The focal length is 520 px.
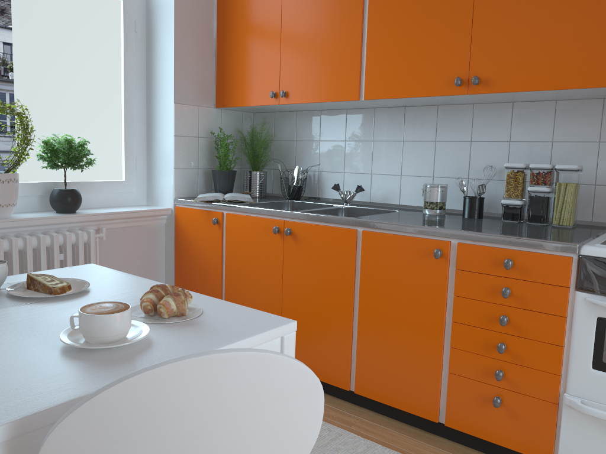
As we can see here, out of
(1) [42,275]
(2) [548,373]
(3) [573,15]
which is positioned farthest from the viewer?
(3) [573,15]

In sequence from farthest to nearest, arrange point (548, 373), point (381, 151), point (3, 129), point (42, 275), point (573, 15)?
1. point (381, 151)
2. point (3, 129)
3. point (573, 15)
4. point (548, 373)
5. point (42, 275)

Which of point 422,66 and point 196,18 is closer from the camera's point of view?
point 422,66

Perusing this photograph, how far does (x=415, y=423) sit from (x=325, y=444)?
0.43 meters

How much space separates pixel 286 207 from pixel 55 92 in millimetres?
1407

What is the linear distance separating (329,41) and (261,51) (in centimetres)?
47

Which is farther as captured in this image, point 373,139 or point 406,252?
point 373,139

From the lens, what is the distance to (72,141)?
2.62 m

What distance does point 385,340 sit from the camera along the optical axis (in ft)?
7.38

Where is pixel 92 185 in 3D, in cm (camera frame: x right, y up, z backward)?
(-109, 20, -295)

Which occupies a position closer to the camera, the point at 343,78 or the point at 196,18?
the point at 343,78

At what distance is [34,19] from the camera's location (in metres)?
2.62

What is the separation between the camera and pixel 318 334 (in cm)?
248

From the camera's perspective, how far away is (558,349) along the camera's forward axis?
5.95 ft

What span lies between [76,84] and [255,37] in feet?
3.35

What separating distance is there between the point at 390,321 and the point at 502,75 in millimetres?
1121

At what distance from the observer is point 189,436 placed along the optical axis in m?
0.72

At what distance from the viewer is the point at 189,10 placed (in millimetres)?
3046

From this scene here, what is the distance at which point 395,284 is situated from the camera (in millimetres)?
2200

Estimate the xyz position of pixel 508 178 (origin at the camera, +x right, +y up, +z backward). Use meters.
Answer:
(0.98, 0.19, -2.32)

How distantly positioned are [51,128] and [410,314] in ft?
6.68

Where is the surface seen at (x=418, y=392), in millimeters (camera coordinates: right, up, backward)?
(542, -709, -2170)

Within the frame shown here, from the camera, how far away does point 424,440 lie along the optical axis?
6.96 ft
